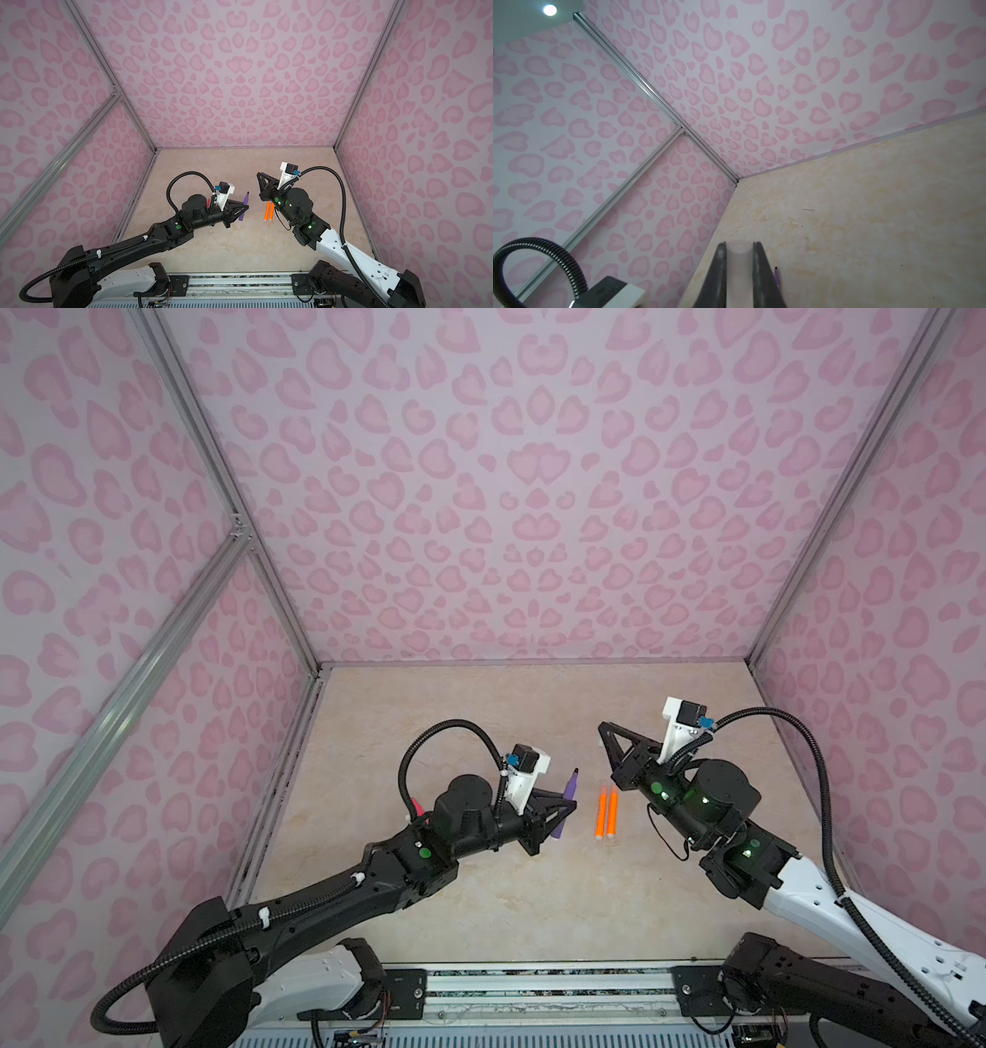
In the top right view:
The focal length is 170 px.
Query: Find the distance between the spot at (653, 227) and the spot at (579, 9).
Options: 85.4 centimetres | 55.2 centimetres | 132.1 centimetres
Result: 85.4 centimetres
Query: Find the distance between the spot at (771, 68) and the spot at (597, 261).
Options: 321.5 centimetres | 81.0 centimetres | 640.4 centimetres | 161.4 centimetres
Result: 81.0 centimetres
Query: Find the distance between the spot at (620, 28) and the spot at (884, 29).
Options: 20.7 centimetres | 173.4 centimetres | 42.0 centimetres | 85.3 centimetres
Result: 85.3 centimetres
